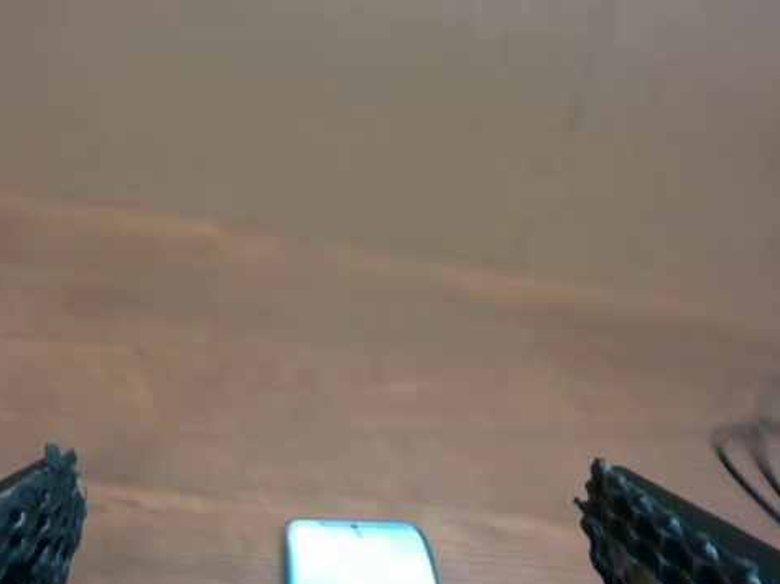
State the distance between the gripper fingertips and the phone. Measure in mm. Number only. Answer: 202
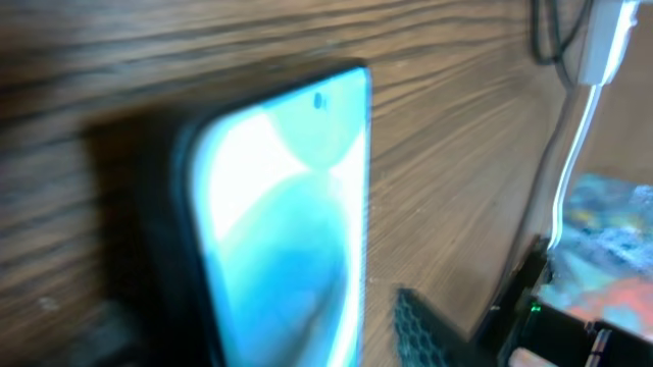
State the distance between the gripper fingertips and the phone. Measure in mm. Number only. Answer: 34
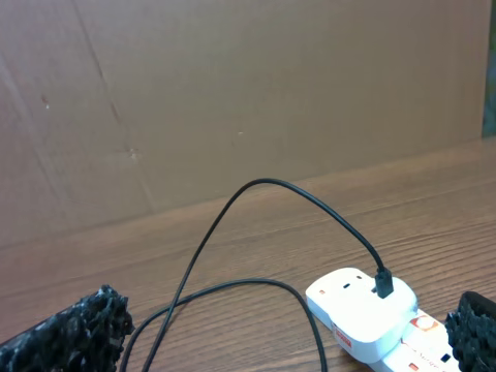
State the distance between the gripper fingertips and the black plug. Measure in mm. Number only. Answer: 185
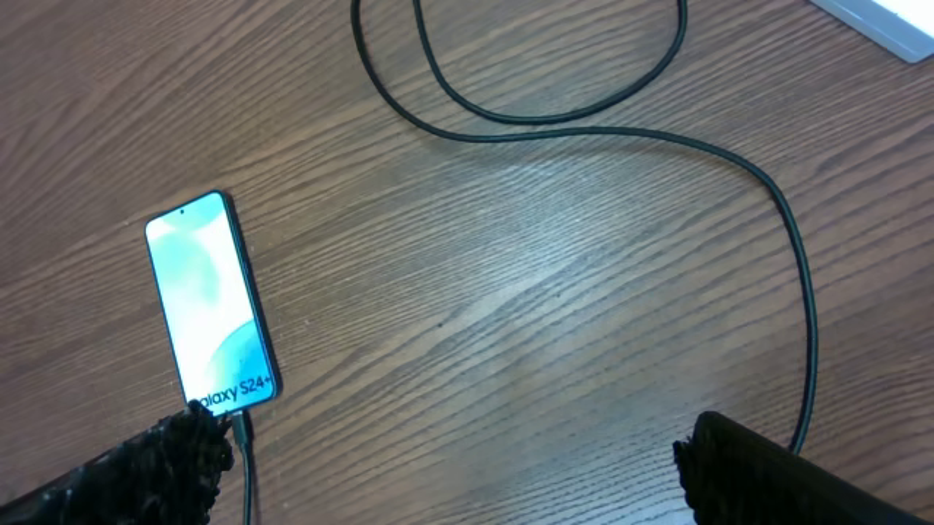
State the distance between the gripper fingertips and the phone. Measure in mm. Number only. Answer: 299
